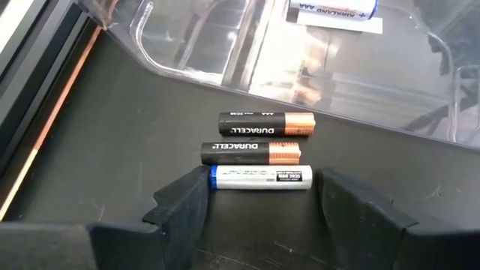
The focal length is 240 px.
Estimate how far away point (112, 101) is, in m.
0.11
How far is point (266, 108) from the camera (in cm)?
11.1
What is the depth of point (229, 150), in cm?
10.2
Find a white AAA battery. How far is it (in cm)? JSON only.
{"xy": [364, 12], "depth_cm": 11.7}
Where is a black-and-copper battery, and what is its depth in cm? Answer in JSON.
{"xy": [220, 153], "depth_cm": 10.2}
